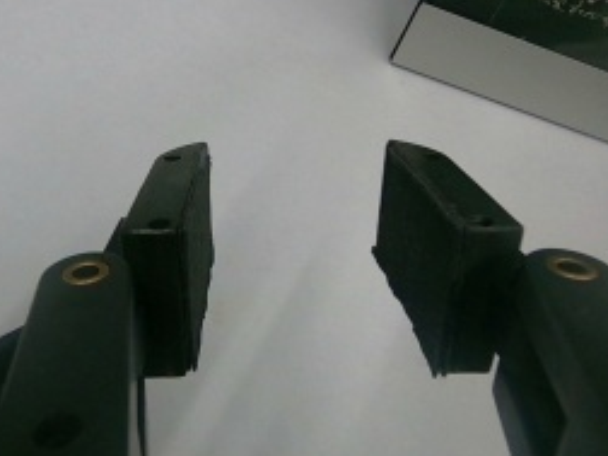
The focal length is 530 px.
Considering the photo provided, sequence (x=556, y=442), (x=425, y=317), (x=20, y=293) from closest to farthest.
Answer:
(x=556, y=442) < (x=425, y=317) < (x=20, y=293)

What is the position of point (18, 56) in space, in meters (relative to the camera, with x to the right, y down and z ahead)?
(-0.104, -0.063, 0.181)

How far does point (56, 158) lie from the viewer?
16.7 centimetres

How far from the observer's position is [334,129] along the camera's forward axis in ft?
0.685

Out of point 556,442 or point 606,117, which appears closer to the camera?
point 556,442

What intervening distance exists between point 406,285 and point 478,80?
0.168 metres

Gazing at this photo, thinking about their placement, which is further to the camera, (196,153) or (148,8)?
(148,8)

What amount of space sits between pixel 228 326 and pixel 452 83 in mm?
154

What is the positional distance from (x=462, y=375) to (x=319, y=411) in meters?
0.051

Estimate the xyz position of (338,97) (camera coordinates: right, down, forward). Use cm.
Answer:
(1.4, -5.4, 21.8)

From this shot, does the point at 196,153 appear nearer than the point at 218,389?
Yes

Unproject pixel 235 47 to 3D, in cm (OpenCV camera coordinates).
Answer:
(-2.9, -7.5, 21.4)

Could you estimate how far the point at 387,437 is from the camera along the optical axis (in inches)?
6.26

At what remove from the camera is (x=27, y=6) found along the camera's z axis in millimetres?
192

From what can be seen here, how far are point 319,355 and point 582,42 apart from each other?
0.545 ft

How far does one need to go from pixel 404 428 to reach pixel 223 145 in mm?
111

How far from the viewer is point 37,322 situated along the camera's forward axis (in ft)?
0.211

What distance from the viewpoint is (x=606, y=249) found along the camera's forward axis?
0.732ft

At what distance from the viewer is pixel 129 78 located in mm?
191

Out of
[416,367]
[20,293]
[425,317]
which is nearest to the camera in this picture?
[425,317]

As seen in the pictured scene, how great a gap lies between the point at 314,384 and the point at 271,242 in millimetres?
48

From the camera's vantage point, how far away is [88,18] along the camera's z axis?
0.652ft

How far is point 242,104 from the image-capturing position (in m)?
0.201
